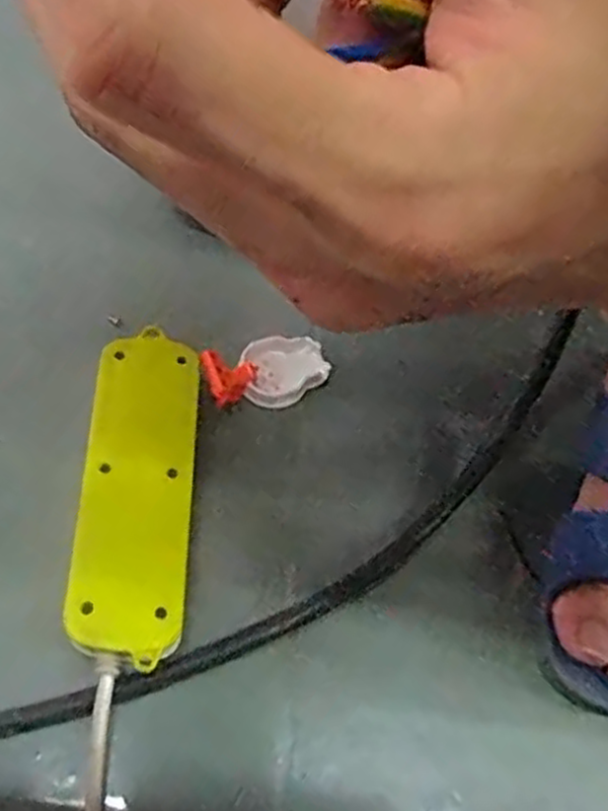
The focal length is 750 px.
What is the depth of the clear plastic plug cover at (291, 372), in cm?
44.6
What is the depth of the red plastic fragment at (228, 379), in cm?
43.0
